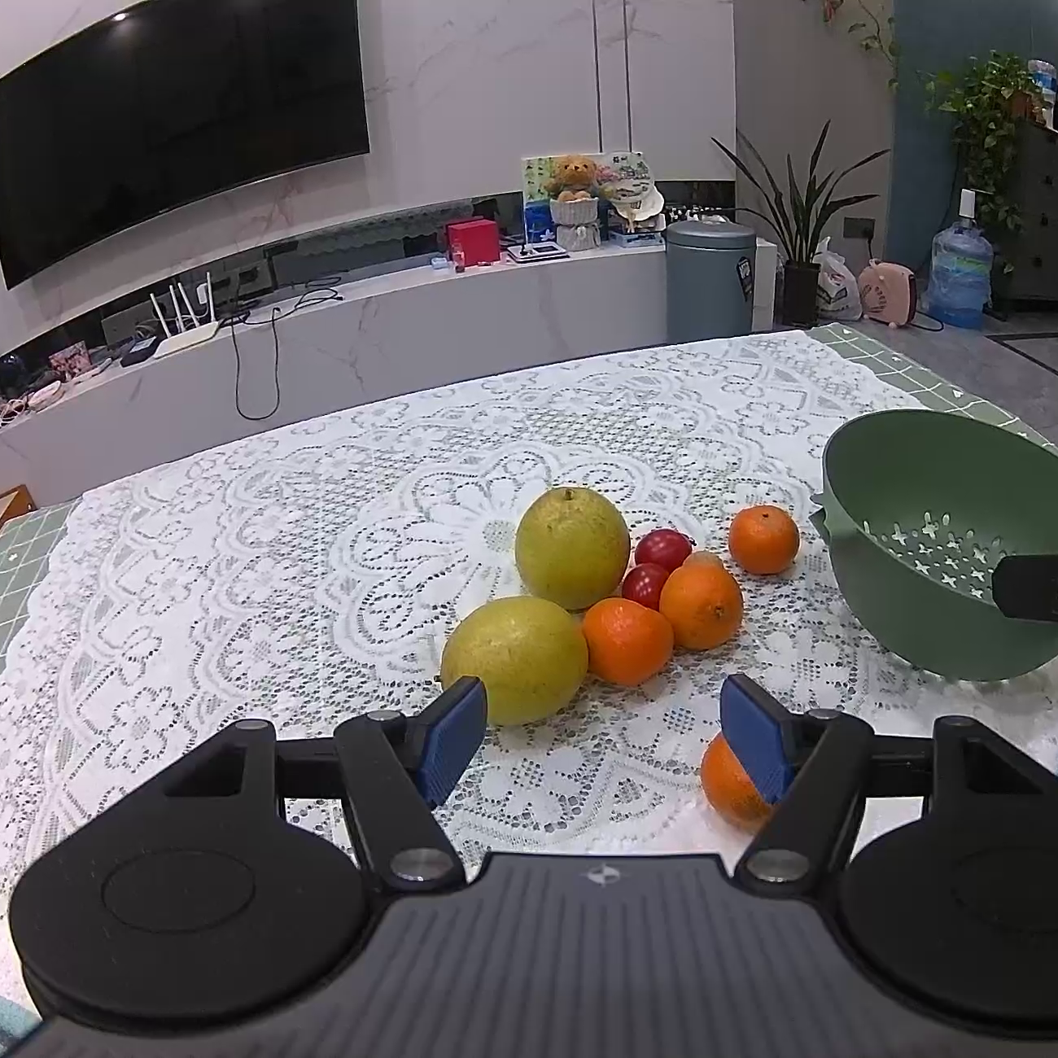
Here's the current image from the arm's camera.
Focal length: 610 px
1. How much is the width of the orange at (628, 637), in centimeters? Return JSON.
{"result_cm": 4.4}
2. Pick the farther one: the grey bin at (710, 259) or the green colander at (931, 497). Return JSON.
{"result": "grey bin"}
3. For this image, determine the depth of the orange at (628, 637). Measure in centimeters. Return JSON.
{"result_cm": 28.4}
